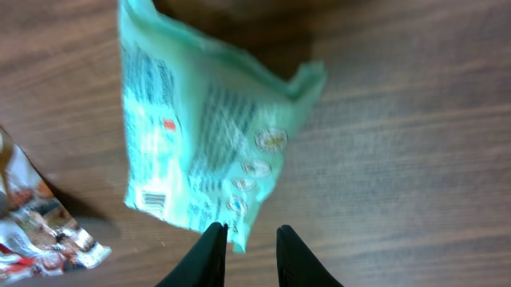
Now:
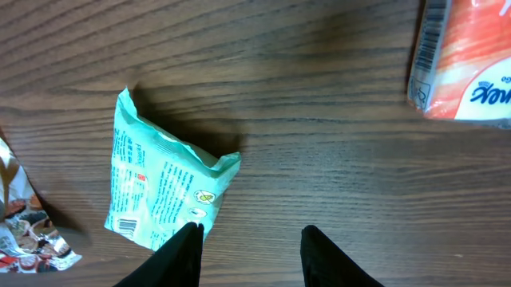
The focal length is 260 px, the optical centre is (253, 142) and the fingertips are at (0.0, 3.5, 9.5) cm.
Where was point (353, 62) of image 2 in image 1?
out of view
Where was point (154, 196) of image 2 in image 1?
[192, 149]
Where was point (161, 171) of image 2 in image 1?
[202, 104]
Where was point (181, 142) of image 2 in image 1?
[234, 49]
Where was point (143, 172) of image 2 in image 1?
[171, 115]
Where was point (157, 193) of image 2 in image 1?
[197, 142]
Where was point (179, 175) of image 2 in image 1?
[232, 107]
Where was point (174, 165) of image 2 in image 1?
[223, 91]
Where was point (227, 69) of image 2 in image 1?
out of view
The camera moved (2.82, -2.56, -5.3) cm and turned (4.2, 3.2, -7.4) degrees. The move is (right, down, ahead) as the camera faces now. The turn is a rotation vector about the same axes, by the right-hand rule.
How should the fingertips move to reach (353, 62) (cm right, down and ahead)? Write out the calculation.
Match in image 1: out of view, so can't triangulate
Depth ~ 12.5 cm
Right of the camera = (x - centre x) * depth / focal length = (353 - 253) * 12.5 / 260 = 4.8 cm
Down from the camera = (y - centre y) * depth / focal length = (62 - 142) * 12.5 / 260 = -3.8 cm
From the fingertips = (right, down, depth) - fingertips = (4.8, -3.8, 12.5) - (0.0, 3.5, 9.5) = (4.8, -7.3, 3.0) cm
Would the fingertips close on that exact spot? no
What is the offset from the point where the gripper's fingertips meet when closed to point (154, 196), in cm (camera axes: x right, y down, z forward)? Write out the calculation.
Match in image 1: (192, 149)
Lens distortion: small
Without the rotation = (192, 149) rotated by (-4.2, -3.2, 7.4) degrees = (175, 159)
Shift in y = 159 - 196 = -37 px
Pixels from centre = 159 - 142 = 17 px
Depth = (focal length * move down - pixels from centre * move ahead) / shift = (260 * (-2.56) - 17 * (-5.3)) / (-37) = (-665.6 - (-90.1)) / (-37) = -575.5 / (-37) = 15.6 cm
Right of the camera = (x - centre x) * depth / focal length = (154 - 253) * 15.6 / 260 = -5.9 cm
Down from the camera = (y - centre y) * depth / focal length = (196 - 142) * 15.6 / 260 = 3.2 cm
From the fingertips = (right, down, depth) - fingertips = (-5.9, 3.2, 15.6) - (0.0, 3.5, 9.5) = (-5.9, -0.3, 6.1) cm
Would the fingertips close on that exact spot? no
